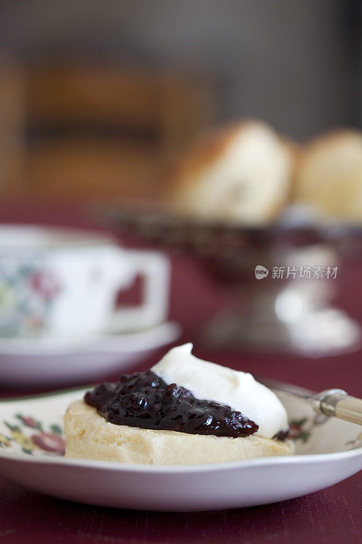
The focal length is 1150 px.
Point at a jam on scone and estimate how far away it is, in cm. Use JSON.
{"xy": [166, 407], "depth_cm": 34.8}
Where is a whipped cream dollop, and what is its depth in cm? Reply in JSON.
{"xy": [224, 388], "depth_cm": 35.8}
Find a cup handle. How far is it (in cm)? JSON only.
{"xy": [150, 292], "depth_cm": 59.4}
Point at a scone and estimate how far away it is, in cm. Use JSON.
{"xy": [178, 415], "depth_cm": 34.6}
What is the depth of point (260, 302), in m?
0.621
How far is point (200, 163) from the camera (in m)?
0.616
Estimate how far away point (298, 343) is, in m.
0.590
